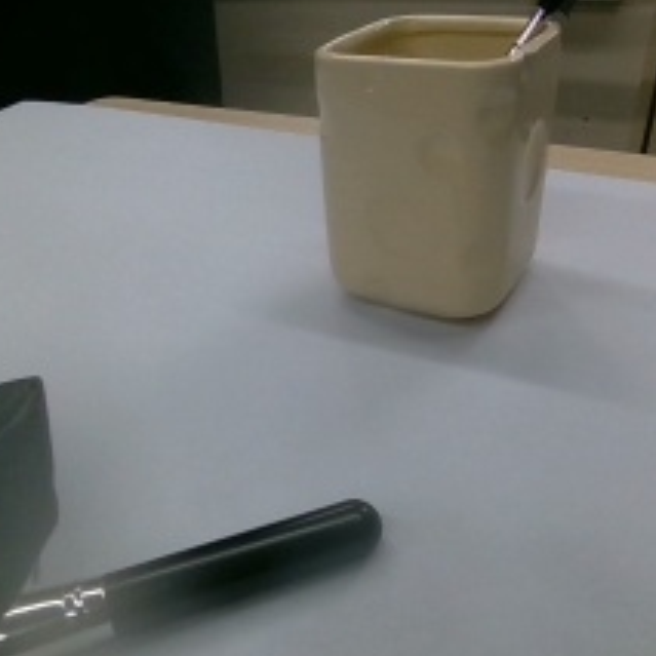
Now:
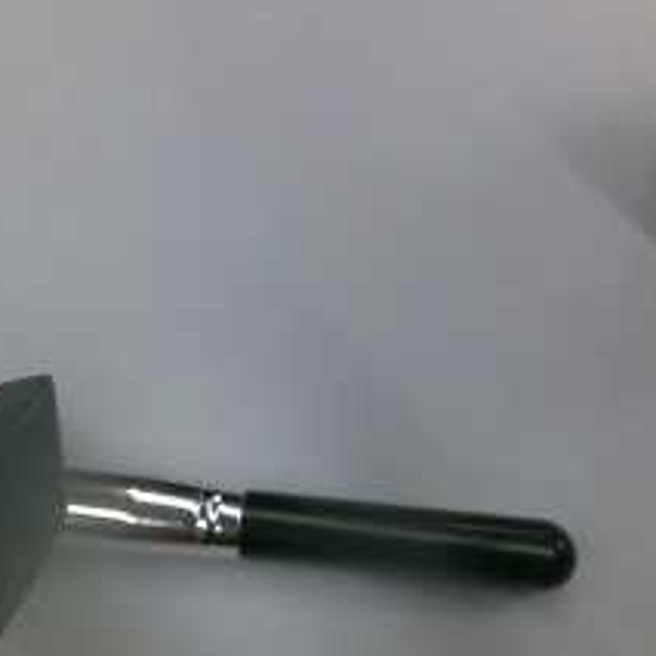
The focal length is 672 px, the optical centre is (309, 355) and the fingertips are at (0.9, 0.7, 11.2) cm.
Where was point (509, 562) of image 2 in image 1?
[339, 532]
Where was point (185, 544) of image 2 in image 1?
[62, 638]
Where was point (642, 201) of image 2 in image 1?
[334, 324]
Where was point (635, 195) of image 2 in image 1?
[328, 322]
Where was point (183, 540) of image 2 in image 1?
[59, 636]
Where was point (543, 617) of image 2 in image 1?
[381, 577]
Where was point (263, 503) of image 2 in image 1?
[125, 574]
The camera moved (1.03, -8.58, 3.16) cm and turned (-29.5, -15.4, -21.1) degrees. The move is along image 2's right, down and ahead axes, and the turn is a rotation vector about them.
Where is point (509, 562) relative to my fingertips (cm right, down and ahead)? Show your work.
In image 1: (339, 532)
Lens distortion: small
Corrected for the turn = (339, 532) rotated by (29.5, 15.4, 21.1) degrees = (522, 218)
Parallax in y = 218 − 562 = -344 px
Pixels from centre = 218 − 355 = -137 px
Depth = (focal length × move down − pixels from centre × move ahead) / parallax = (672 × (-8.58) − (-137) × 3.16) / (-344) = (-5765.76 − (-432.92)) / (-344) = -5332.84 / (-344) = 15.5 cm
Right of the camera = (x − centre x) × depth / focal length = (509 − 309) × 15.5 / 672 = 4.6 cm
Down from the camera = (y − centre y) × depth / focal length = (562 − 355) × 15.5 / 672 = 4.8 cm
From the fingertips = (right, down, depth) − fingertips = (4.6, 4.8, 15.5) − (0.9, 0.7, 11.2) = (3.7, 4.1, 4.3) cm
Between the fingers? no
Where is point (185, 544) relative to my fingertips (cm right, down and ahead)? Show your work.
In image 1: (62, 638)
Lens distortion: small
Corrected for the turn = (62, 638) rotated by (29.5, 15.4, 21.1) degrees = (245, 212)
Parallax in y = 212 − 544 = -332 px
Pixels from centre = 212 − 355 = -143 px
Depth = (focal length × move down − pixels from centre × move ahead) / parallax = (672 × (-8.58) − (-143) × 3.16) / (-332) = (-5765.76 − (-451.88)) / (-332) = -5313.88 / (-332) = 16.0 cm
Right of the camera = (x − centre x) × depth / focal length = (185 − 309) × 16.0 / 672 = -3.0 cm
Down from the camera = (y − centre y) × depth / focal length = (544 − 355) × 16.0 / 672 = 4.5 cm
From the fingertips = (right, down, depth) − fingertips = (-3.0, 4.5, 16.0) − (0.9, 0.7, 11.2) = (-3.9, 3.8, 4.8) cm
Between the fingers? no
